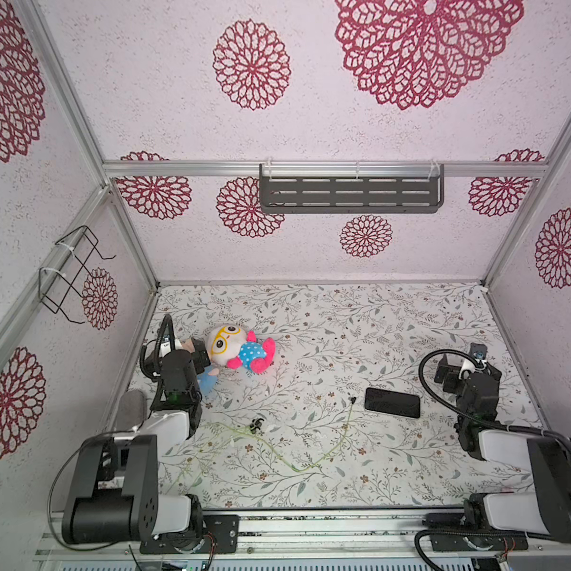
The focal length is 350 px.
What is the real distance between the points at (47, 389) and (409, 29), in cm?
108.2
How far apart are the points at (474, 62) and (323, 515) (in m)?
1.056
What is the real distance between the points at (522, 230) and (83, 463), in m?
1.224
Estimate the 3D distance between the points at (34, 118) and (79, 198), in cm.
19.0
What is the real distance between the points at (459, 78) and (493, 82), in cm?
7.8
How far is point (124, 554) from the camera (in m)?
0.732
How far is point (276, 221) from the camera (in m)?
1.101
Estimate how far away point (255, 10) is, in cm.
70.9
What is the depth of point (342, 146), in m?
0.920
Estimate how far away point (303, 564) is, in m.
0.722
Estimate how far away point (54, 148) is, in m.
0.788
